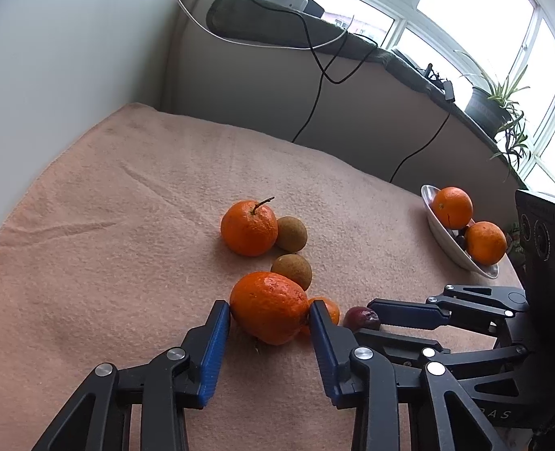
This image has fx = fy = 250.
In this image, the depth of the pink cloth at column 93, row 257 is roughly 0.12 meters.
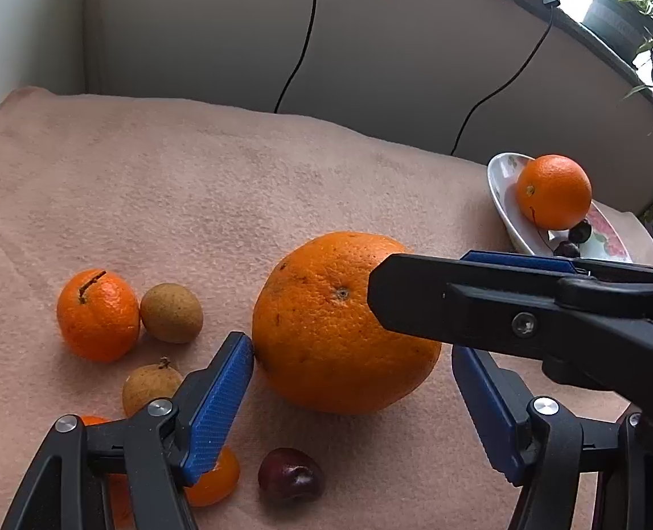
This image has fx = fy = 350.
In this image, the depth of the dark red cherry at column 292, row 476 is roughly 0.10 meters.
